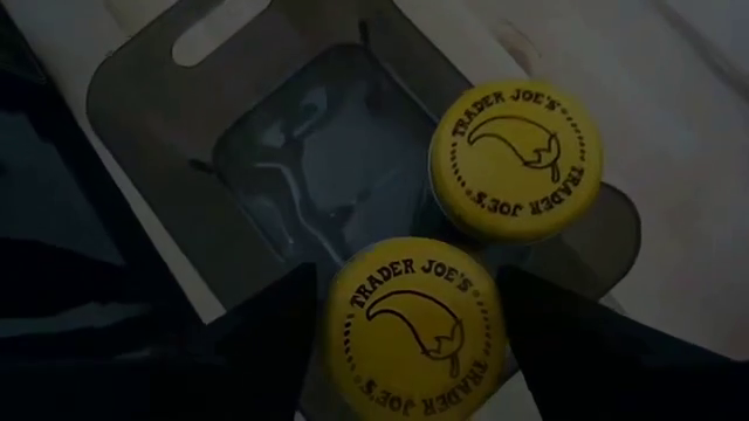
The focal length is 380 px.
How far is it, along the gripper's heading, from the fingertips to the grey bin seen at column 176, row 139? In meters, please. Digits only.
0.143

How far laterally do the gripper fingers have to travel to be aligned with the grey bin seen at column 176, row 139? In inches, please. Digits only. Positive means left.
+5.4

